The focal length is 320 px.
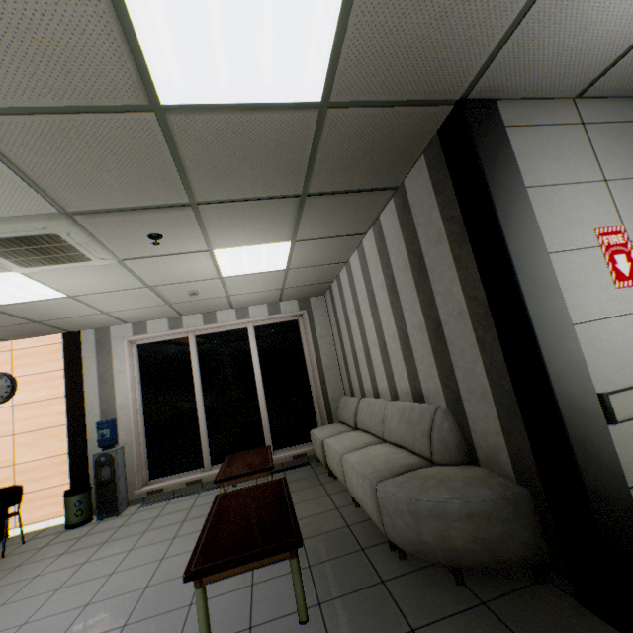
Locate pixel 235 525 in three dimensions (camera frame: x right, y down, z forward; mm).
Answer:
(-677, 1756, 2656)

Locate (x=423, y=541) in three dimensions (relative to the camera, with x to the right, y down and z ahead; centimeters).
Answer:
(79, 165, 232)

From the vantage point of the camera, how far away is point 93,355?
6.02 metres

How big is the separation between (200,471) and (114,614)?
3.45m

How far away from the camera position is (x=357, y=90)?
1.98 m

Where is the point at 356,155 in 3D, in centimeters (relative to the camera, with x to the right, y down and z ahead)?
(33, -131, 259)

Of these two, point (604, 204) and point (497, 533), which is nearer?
point (497, 533)

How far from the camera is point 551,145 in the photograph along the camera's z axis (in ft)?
7.55

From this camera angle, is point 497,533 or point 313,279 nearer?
point 497,533

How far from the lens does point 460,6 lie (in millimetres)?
1606

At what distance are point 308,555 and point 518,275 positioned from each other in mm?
3009

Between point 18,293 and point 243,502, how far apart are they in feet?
12.2

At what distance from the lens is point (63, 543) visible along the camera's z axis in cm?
447

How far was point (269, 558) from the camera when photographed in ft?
7.25

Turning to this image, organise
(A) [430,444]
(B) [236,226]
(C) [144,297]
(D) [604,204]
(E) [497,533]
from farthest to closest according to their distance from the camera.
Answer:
(C) [144,297] > (B) [236,226] > (A) [430,444] > (D) [604,204] > (E) [497,533]

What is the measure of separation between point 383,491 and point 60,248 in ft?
12.1

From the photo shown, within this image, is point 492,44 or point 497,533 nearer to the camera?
point 492,44

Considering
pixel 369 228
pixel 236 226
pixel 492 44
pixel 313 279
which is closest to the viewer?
pixel 492 44

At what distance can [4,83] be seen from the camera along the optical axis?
1.55 meters

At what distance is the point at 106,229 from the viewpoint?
294 centimetres

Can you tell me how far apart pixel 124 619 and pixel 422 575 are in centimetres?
243

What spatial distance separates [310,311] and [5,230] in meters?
4.99

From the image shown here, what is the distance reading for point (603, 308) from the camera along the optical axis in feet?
6.81
